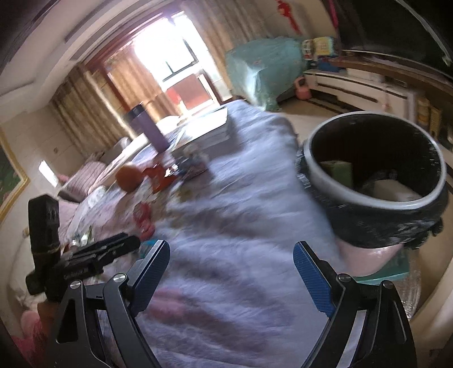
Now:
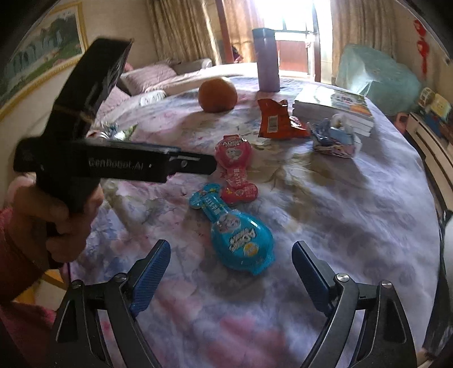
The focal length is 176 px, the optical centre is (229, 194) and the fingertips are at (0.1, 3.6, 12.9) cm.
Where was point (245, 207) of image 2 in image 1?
[151, 237]
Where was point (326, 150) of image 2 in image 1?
[187, 177]
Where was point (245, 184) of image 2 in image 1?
[148, 226]
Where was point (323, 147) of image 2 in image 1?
[184, 176]
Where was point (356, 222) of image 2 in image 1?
[203, 208]
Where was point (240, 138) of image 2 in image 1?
[142, 203]
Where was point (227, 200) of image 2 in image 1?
[143, 239]
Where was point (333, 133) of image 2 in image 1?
[187, 163]
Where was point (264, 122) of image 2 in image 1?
[153, 183]
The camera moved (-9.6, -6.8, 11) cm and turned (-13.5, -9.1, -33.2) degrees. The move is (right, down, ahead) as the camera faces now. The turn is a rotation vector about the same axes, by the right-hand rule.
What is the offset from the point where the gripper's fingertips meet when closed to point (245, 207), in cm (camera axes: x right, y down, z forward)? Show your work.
In image 1: (151, 237)
Lens distortion: too large to triangulate
Estimated depth ≈ 15.4 cm
Right of the camera = (x - centre x) × depth / focal length = (245 - 229) × 15.4 / 176 = 1.4 cm
Down from the camera = (y - centre y) × depth / focal length = (207 - 194) × 15.4 / 176 = 1.1 cm
From the fingertips = (right, down, depth) - fingertips = (1.4, 1.1, 15.4) - (0.1, 3.6, 12.9) = (1.3, -2.5, 2.5) cm
Would the fingertips close on that exact spot? no
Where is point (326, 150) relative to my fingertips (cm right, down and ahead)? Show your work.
In image 1: (187, 177)
Lens distortion: too large to triangulate
Estimated depth ≈ 18.4 cm
Right of the camera ≈ 11.7 cm
Down from the camera ≈ -5.3 cm
From the fingertips = (right, down, depth) - fingertips = (11.7, -5.3, 18.4) - (0.1, 3.6, 12.9) = (11.6, -8.9, 5.5) cm
Would the fingertips close on that exact spot? no
